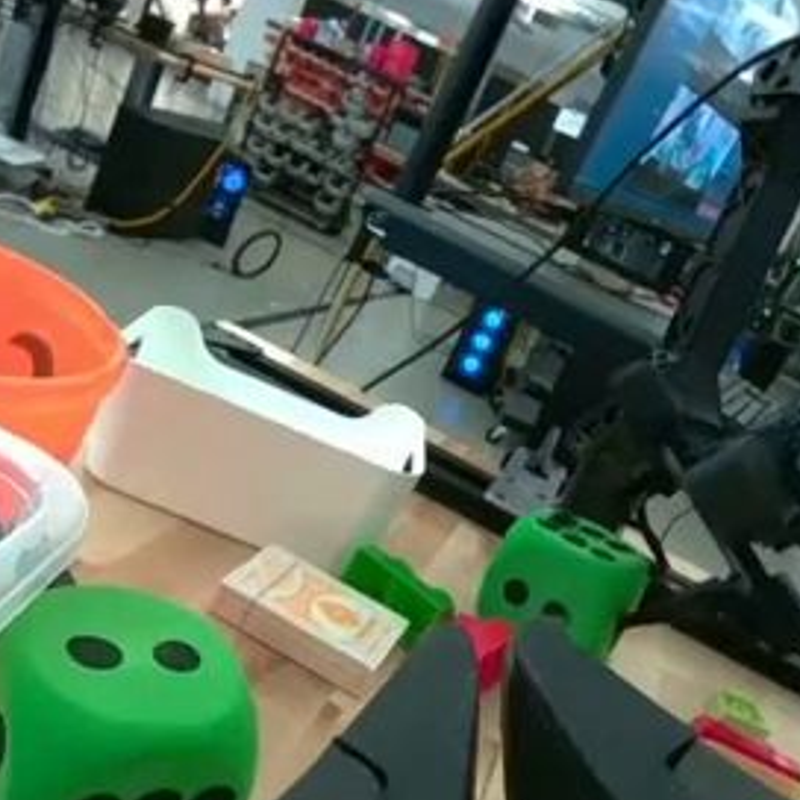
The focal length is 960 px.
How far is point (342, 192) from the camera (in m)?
5.058
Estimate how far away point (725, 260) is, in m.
0.670
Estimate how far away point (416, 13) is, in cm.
455.0
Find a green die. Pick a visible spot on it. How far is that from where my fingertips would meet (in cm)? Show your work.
Where the fingertips would meet: pixel (484, 658), depth ≈ 11.0 cm
Green die: pixel (569, 575), depth ≈ 56.2 cm
Ahead = object depth − fingertip depth = 56.2 − 11.0 = 45.2 cm
Right of the fingertips ≈ 9.2 cm
Down from the fingertips ≈ 3.0 cm
Total distance = √(ahead² + right² + down²) = √(45.2² + 9.2² + 3.0²) = 46.2 cm
